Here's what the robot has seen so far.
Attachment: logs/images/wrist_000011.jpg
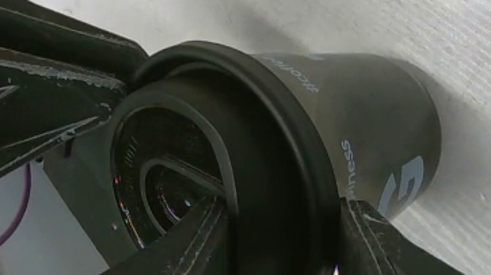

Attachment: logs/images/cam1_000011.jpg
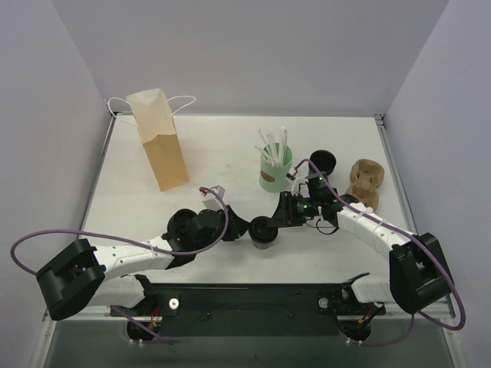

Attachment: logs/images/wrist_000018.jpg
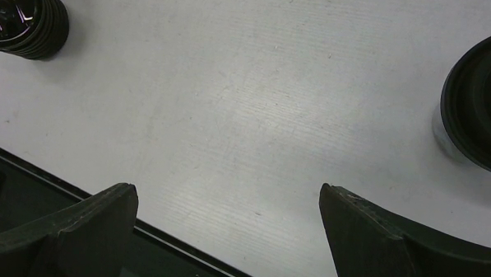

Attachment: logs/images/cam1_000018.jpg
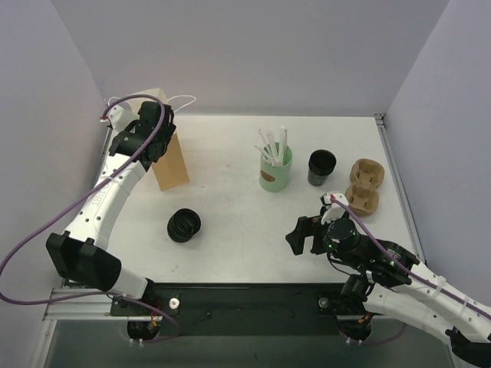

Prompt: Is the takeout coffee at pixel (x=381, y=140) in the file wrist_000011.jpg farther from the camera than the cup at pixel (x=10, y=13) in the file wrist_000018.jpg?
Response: No

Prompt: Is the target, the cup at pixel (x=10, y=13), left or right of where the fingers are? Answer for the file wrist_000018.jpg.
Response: Left

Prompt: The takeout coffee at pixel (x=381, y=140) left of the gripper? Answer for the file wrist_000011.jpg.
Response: No

